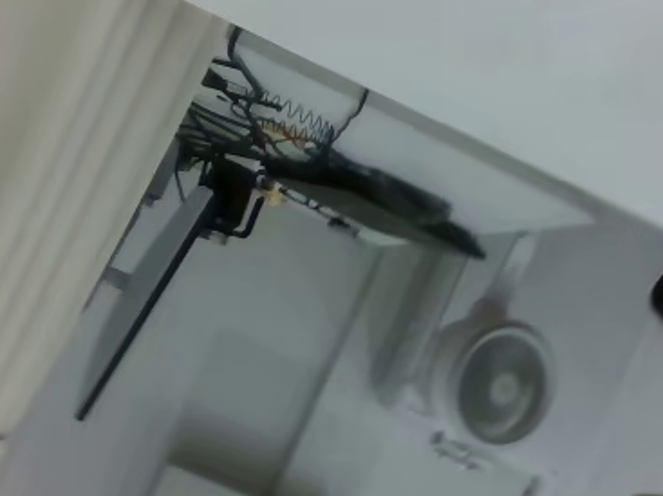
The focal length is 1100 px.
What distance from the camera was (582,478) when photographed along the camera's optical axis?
2212 mm

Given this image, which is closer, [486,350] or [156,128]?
[156,128]

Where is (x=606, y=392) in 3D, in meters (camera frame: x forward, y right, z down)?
(2.228, 0.555, 0.293)

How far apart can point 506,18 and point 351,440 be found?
6.118 ft

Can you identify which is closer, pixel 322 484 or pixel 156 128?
pixel 156 128

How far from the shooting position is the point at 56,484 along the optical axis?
2.131 m

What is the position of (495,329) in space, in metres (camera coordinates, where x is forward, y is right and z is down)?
(2.005, 0.300, 0.149)

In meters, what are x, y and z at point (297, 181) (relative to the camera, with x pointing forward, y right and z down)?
(1.488, -0.047, -0.091)

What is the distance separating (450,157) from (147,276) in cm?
62.5

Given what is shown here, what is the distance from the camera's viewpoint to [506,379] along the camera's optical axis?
6.788 feet

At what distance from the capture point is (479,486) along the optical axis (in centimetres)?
229.1

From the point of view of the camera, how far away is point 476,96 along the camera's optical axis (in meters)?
0.557

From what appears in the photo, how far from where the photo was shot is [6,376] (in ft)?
2.363

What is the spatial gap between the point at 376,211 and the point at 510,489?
1062 millimetres

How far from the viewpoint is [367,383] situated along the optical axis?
7.326ft

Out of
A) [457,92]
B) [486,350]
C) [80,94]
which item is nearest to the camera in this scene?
[457,92]

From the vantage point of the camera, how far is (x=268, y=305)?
2.190 metres

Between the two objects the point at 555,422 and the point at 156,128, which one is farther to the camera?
the point at 555,422

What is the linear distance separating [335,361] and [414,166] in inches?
41.45

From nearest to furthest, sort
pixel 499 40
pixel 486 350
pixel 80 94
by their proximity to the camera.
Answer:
1. pixel 499 40
2. pixel 80 94
3. pixel 486 350

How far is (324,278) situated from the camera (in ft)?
7.233

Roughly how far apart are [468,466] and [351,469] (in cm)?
24.9

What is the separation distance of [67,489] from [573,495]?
100.3cm
